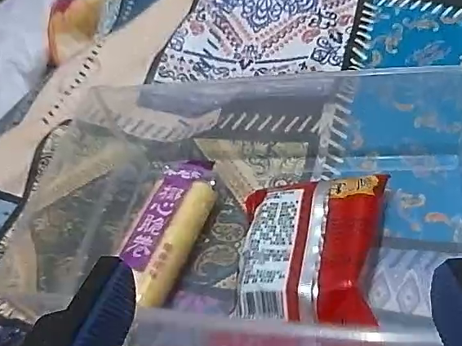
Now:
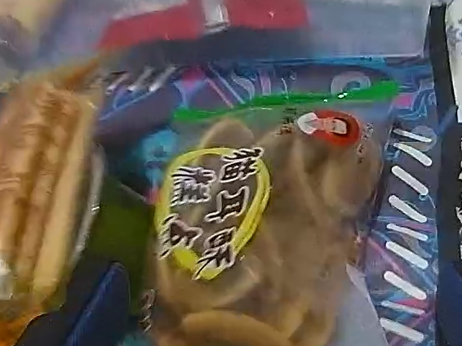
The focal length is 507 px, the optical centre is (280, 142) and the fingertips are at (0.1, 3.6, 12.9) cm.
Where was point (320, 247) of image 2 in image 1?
out of view
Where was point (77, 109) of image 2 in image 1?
out of view
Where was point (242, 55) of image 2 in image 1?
out of view
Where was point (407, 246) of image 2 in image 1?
out of view
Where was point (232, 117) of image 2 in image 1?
out of view
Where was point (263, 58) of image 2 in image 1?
out of view
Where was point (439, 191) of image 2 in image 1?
out of view
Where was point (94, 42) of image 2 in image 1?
[205, 339]
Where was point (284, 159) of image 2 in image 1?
out of view
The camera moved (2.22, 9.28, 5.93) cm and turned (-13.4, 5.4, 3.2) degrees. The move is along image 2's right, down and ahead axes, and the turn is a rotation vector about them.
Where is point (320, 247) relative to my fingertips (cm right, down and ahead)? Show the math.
Match in image 1: out of view, so can't triangulate
Estimated depth ≈ 13.4 cm
Right of the camera = (x − centre x) × depth / focal length = (320 − 280) × 13.4 / 507 = 1.1 cm
Down from the camera = (y − centre y) × depth / focal length = (247 − 142) × 13.4 / 507 = 2.8 cm
Offset = (right, down, depth) − fingertips = (1.1, 2.8, 13.4) − (0.1, 3.6, 12.9) = (1.0, -0.8, 0.5) cm
If I closed now, would that point be between the fingertips? maybe
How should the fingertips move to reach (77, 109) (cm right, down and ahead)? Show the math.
Match in image 1: out of view, so can't triangulate
Estimated depth ≈ 14.2 cm
Right of the camera ≈ -6.0 cm
Down from the camera ≈ -1.0 cm
Offset = (right, down, depth) − fingertips = (-6.0, -1.0, 14.2) − (0.1, 3.6, 12.9) = (-6.1, -4.6, 1.3) cm
If I closed now, would that point be between the fingertips? no
